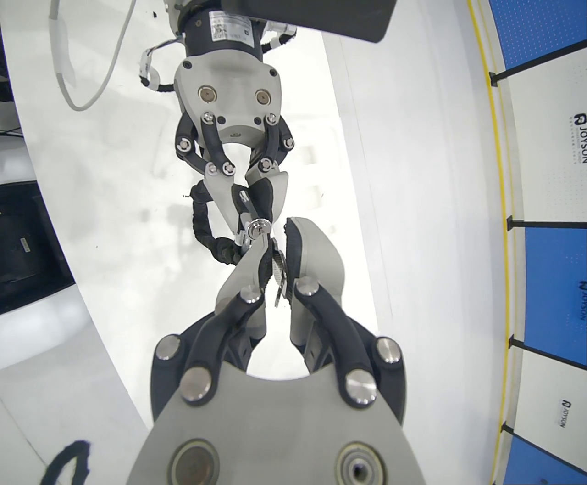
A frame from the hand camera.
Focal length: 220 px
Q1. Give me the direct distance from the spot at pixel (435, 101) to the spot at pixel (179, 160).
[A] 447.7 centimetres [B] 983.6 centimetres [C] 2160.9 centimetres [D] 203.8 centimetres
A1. D

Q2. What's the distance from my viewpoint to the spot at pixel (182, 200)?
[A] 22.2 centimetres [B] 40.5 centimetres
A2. B

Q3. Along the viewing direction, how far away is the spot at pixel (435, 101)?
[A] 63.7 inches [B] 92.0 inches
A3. A

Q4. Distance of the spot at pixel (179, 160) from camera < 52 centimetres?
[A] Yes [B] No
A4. A

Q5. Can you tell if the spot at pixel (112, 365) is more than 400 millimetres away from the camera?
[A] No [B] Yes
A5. B

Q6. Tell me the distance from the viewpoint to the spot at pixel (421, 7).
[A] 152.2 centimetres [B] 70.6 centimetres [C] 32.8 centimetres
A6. A

